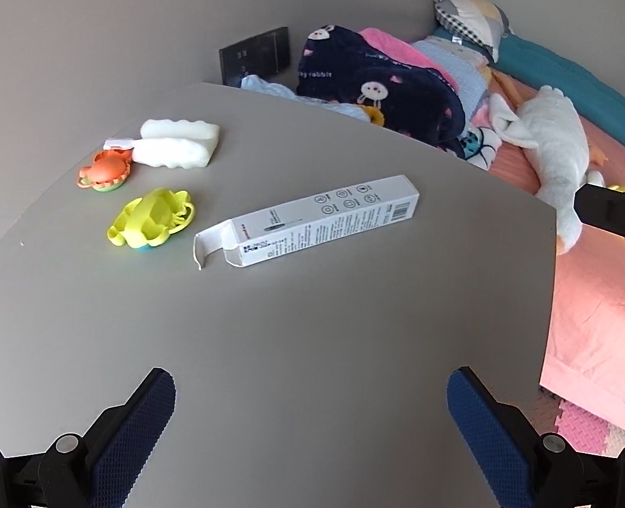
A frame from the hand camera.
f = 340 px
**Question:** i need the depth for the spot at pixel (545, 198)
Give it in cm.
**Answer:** It's 62.2 cm away.

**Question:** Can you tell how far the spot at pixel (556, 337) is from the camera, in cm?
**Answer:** 70.0 cm from the camera.

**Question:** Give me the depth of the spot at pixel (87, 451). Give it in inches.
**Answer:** Around 2.3 in.

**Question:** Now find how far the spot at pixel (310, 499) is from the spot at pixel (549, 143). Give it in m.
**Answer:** About 0.987 m.

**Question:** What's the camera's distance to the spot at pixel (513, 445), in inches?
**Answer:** 2.4 in from the camera.

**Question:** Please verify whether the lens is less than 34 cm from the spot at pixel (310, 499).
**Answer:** yes

